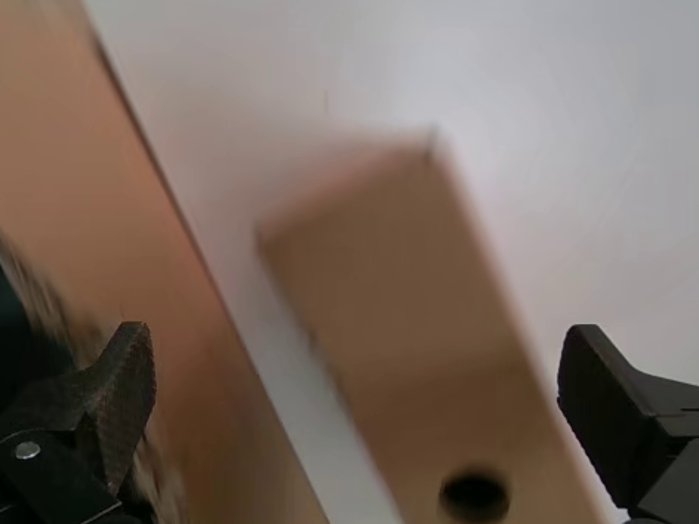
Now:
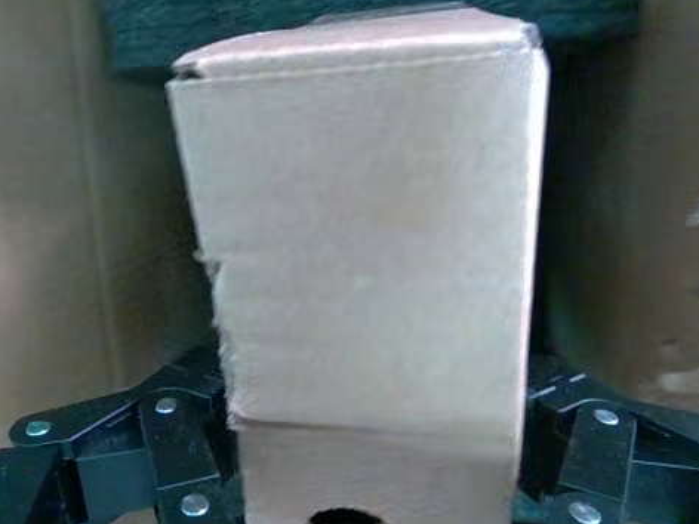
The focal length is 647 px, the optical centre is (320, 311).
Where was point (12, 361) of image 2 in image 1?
out of view
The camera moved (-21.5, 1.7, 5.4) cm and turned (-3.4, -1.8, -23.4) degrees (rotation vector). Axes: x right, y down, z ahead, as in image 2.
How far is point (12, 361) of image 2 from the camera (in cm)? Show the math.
In image 1: out of view, so can't triangulate
Estimated depth: about 27.6 cm
